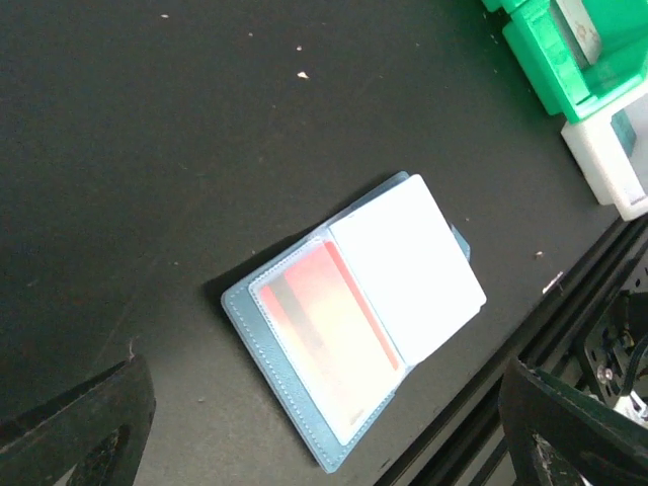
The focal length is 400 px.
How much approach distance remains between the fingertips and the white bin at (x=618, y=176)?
31.2 cm

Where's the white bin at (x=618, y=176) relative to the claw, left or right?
Right

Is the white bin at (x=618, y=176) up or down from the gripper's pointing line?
Down

